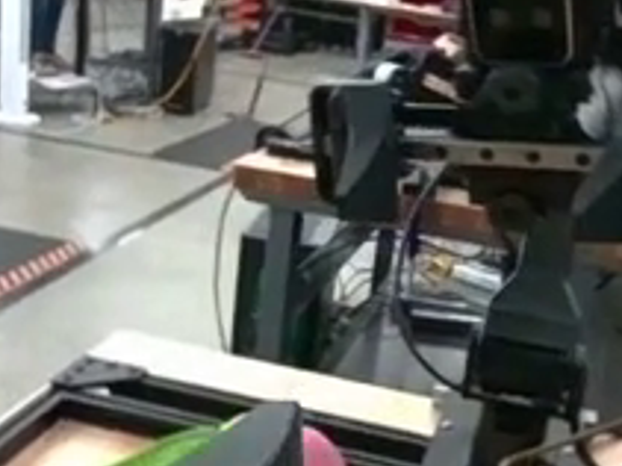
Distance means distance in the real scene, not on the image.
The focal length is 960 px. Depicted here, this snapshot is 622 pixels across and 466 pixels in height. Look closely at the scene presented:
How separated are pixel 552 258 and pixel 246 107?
5.61 meters

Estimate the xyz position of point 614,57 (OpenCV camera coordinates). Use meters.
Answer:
(0.134, -0.077, 0.412)

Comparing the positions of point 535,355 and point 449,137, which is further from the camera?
point 535,355

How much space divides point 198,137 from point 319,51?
3.148 ft

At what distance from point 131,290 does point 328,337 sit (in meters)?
1.15

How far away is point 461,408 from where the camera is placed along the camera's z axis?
2.704ft

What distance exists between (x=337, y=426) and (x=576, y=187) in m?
0.45

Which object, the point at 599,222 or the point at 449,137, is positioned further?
the point at 449,137

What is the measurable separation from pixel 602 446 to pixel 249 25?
554.9cm

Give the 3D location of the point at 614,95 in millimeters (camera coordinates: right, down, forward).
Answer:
(131, -59, 403)

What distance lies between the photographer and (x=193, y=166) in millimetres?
5192

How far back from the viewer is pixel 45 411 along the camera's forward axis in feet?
2.60

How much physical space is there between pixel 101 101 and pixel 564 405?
18.258 ft

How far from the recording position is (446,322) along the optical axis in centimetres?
284.0

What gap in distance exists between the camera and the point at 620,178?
37.9 centimetres

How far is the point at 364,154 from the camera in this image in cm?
43.0

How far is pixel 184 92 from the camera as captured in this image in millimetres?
6113

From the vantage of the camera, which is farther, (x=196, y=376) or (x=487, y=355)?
(x=196, y=376)

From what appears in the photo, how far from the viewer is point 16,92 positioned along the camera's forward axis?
222.44 inches

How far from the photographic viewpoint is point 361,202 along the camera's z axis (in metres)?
0.43

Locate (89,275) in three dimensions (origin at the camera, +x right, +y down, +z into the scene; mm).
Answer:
(-791, 159, 3553)

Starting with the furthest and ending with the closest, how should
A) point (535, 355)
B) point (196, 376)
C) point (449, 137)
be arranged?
point (196, 376)
point (535, 355)
point (449, 137)

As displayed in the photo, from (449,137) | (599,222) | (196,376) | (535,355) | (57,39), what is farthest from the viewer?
(57,39)
